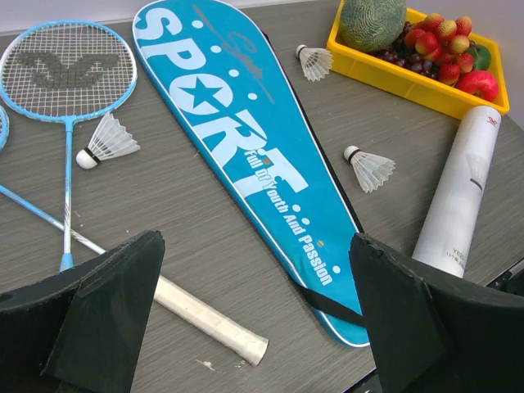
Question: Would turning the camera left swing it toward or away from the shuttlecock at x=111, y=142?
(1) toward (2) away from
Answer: (1) toward

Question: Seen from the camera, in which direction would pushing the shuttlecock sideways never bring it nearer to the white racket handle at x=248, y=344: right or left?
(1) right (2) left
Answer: (2) left

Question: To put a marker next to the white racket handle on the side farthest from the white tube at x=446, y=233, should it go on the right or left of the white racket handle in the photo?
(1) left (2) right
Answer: (1) left

